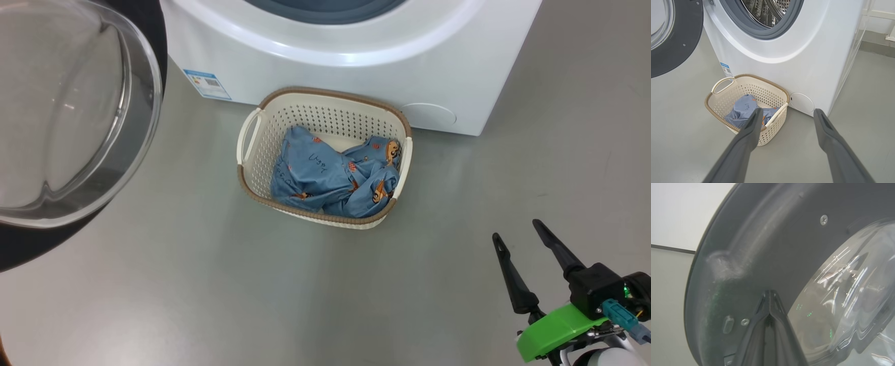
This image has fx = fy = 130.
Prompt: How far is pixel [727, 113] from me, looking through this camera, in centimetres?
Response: 54.9

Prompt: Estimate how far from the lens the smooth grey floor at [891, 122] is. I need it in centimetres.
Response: 45.1

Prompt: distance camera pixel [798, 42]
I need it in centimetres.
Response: 34.2

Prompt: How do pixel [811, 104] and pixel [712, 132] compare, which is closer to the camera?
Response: pixel [811, 104]

